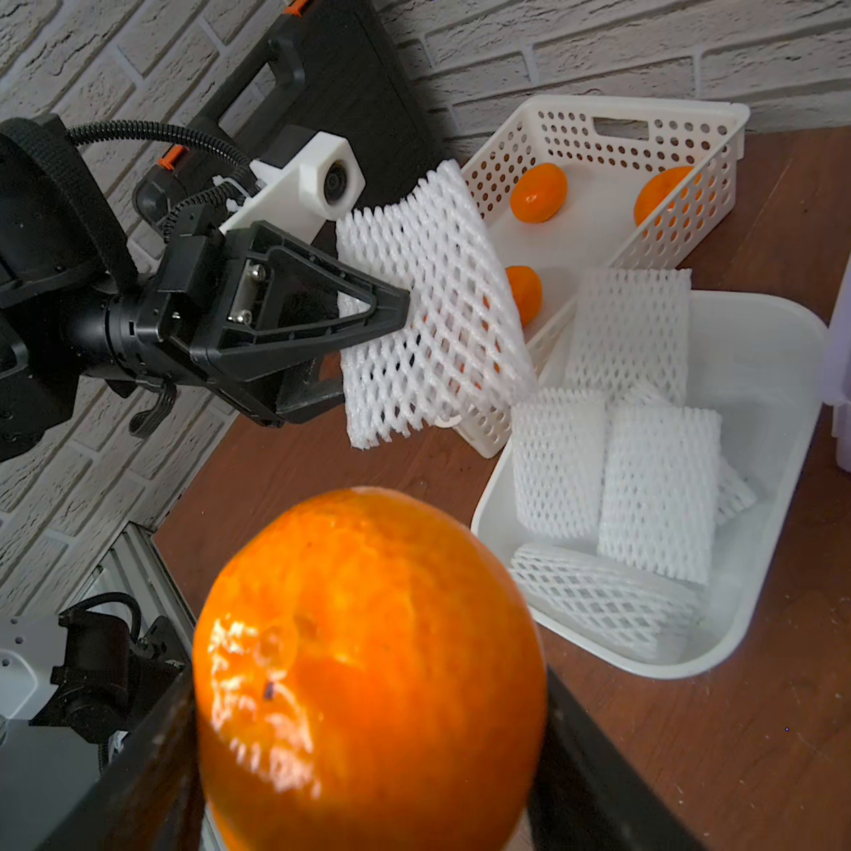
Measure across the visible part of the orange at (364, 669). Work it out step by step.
Actual size ≈ 5.6 cm
Endpoints: (194, 669), (544, 669)
Size in the image = 544 − 194 = 350 px
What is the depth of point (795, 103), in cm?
43.1
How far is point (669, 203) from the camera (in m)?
0.368
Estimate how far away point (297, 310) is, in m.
0.229
